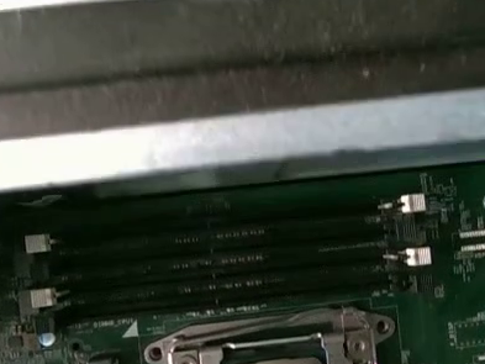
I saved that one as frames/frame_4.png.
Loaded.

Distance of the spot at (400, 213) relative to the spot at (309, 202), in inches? 1.4 in
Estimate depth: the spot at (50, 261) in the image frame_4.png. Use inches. 7.4 in
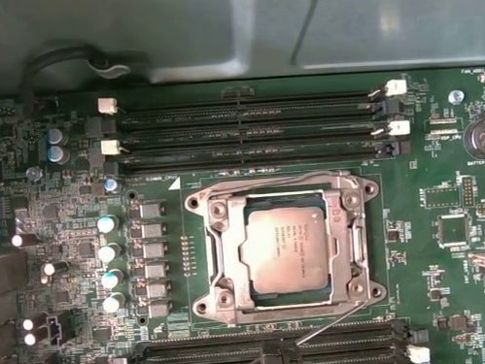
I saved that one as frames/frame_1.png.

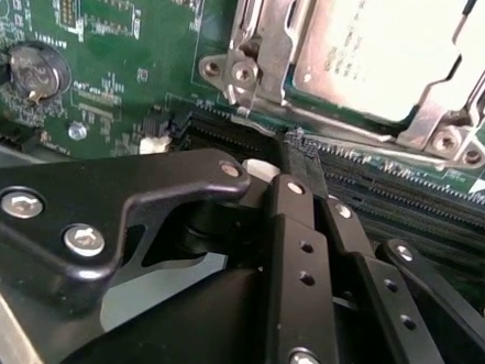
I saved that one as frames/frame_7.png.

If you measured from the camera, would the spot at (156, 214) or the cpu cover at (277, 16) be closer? The spot at (156, 214)
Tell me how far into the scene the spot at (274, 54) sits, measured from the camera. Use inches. 5.3 in
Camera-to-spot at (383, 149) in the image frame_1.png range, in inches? 7.8 in
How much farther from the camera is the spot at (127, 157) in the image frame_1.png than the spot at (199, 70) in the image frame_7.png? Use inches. 1.9 in
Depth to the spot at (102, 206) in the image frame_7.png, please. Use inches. 3.2 in
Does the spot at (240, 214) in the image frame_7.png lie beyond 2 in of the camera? Yes
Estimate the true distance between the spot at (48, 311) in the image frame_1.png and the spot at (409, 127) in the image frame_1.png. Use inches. 8.5 in
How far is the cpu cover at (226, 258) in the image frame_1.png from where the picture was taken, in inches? 7.7 in
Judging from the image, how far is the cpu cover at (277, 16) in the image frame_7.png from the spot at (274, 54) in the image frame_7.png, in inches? 0.5 in
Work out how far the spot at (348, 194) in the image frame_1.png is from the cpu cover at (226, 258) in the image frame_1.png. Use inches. 2.8 in
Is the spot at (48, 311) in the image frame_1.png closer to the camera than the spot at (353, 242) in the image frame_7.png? No
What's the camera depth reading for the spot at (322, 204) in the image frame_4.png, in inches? 7.9 in
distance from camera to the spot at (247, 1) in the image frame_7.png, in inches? 5.1 in
